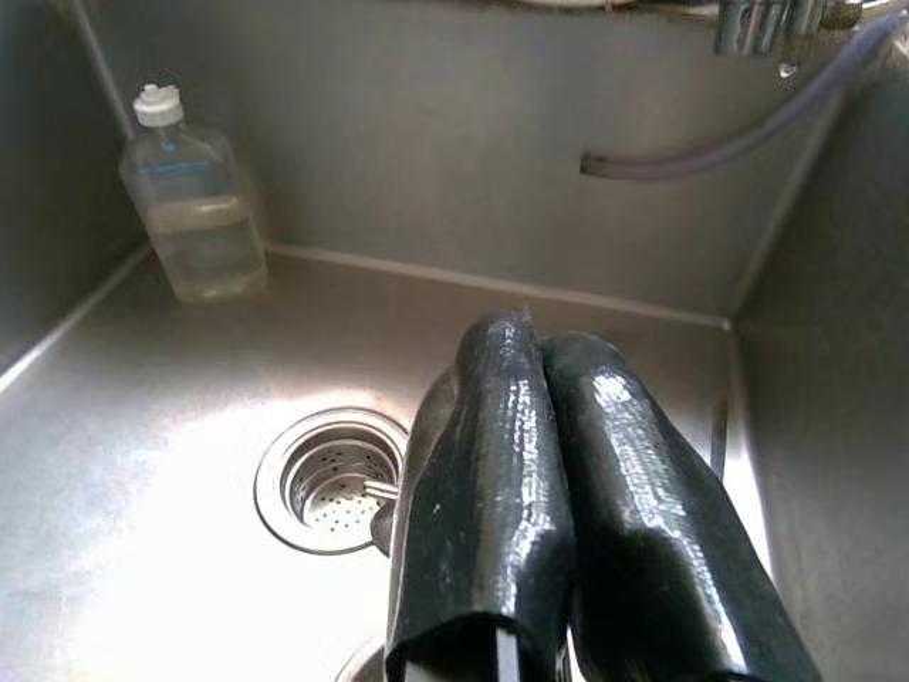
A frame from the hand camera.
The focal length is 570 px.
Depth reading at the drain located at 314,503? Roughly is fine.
15 inches
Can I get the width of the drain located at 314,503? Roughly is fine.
3 inches
